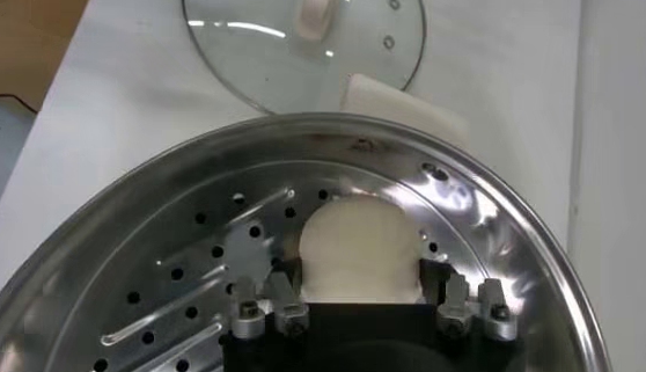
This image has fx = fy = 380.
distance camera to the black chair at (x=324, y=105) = Black chair not visible
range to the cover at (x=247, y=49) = 40.7 centimeters
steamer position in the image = (x=526, y=264)
